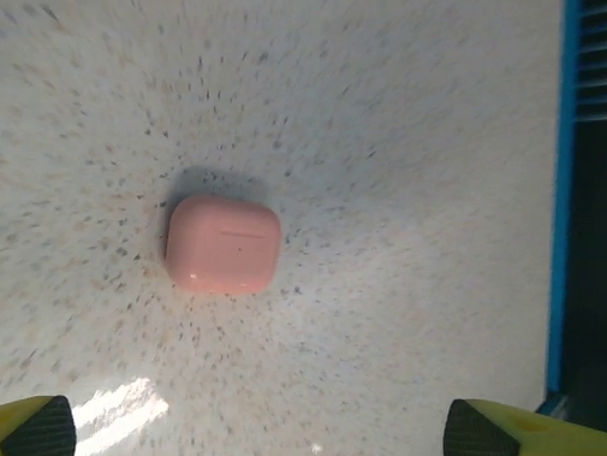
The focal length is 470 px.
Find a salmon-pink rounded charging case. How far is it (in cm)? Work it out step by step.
Location: (222, 247)
Edge pixels: (218, 292), (228, 199)
Apparent size = √((228 - 218)² + (292 - 199)²) = 94 px
Actual size ≈ 4.3 cm
Distance = focal length × actual size / apparent size = 470 × 4.3 / 94 = 21.5 cm
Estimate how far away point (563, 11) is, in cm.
45.5
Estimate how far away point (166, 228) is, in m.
0.22
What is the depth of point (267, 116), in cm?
24.4
